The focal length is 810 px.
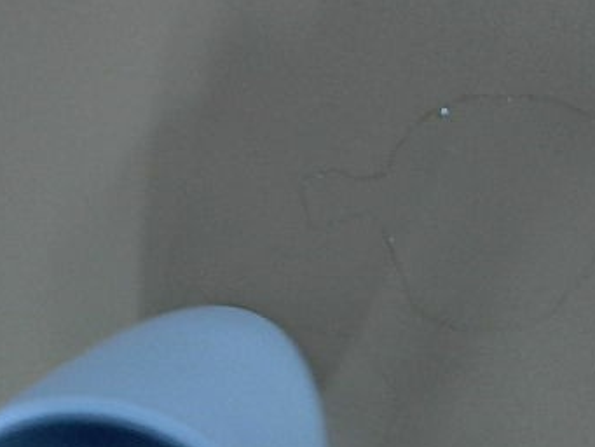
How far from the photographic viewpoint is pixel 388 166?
0.240 meters

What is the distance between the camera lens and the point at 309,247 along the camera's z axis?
0.250m

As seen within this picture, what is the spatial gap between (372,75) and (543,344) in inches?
3.65

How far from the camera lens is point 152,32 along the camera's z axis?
0.797 feet

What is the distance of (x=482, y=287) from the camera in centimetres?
24.3

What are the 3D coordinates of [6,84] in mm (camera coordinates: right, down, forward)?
(-95, -45, 254)

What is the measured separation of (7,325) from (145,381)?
0.139 metres

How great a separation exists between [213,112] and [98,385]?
11.6cm

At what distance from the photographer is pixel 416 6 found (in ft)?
0.752

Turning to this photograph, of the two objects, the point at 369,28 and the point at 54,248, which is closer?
the point at 369,28

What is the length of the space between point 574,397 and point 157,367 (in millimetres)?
140

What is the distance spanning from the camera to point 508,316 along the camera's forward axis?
244mm

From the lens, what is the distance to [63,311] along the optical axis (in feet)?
0.878

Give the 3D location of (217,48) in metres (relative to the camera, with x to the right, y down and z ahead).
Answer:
(-0.024, -0.053, 0.241)

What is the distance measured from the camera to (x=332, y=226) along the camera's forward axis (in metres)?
0.247

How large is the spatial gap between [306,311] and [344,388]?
0.027 m

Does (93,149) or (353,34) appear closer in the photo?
(353,34)

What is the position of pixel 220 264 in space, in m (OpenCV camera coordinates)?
(-0.024, 0.013, 0.256)

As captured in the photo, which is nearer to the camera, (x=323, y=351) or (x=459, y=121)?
(x=459, y=121)

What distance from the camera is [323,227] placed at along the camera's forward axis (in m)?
0.247

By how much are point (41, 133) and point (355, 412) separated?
134mm
